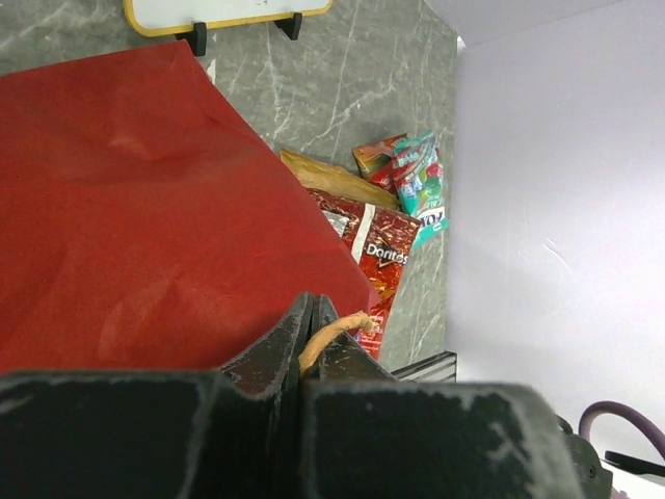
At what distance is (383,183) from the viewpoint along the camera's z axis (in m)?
0.609

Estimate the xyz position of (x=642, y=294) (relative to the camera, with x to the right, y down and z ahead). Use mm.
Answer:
(549, 75, 709)

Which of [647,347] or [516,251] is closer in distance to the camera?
[647,347]

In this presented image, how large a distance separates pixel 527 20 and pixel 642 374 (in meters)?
0.711

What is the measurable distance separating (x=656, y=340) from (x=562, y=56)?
1.835 feet

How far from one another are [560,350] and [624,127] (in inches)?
17.09

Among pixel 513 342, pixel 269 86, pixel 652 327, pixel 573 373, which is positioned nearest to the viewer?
pixel 269 86

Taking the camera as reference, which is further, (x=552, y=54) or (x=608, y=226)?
(x=552, y=54)

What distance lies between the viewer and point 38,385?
3.4cm

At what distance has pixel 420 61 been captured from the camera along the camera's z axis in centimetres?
77.8

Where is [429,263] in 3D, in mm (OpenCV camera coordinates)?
(202, 23, 840)

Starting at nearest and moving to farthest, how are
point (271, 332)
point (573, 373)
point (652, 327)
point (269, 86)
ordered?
1. point (271, 332)
2. point (269, 86)
3. point (652, 327)
4. point (573, 373)

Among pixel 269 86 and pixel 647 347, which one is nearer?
pixel 269 86

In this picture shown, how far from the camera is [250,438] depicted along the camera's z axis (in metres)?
0.049

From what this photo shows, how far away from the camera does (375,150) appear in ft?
2.123

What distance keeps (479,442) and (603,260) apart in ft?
2.857

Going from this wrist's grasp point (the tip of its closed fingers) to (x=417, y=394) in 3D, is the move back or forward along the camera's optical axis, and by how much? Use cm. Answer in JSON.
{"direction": "back", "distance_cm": 11.5}

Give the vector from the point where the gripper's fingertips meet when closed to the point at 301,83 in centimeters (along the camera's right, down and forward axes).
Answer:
(-4.1, -24.7, 40.0)

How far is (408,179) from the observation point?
0.573m

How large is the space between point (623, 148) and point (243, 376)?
876mm

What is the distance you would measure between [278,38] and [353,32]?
0.536ft

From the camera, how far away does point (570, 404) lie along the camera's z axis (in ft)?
2.580

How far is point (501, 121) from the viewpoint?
877mm

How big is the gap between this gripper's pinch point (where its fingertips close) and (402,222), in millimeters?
414

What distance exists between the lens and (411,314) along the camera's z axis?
794mm

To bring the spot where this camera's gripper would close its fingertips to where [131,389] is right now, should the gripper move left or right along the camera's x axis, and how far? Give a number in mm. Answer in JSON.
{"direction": "left", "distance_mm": 18}

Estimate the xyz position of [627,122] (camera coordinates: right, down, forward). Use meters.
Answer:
(0.533, -0.235, 0.725)
